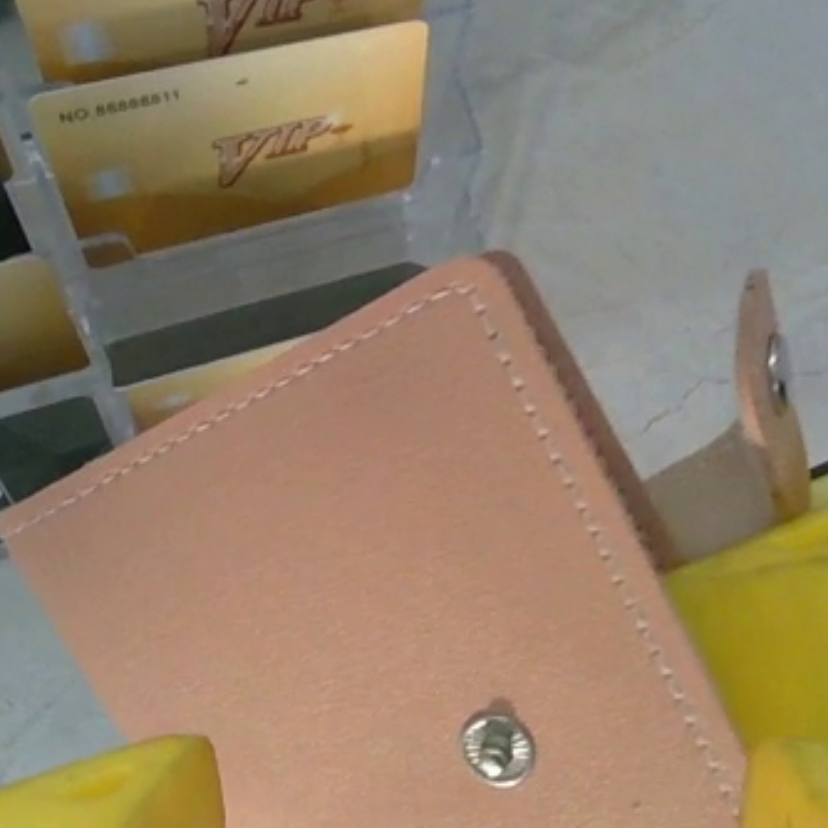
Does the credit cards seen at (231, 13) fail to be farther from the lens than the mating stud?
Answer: no
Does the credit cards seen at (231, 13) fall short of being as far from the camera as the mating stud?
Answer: no
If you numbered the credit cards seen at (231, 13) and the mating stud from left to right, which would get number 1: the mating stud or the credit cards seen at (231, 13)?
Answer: the credit cards
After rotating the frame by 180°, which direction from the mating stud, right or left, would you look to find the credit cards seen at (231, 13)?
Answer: right
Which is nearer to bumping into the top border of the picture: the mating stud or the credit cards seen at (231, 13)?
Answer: the credit cards
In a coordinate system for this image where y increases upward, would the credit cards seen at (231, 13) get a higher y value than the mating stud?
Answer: yes
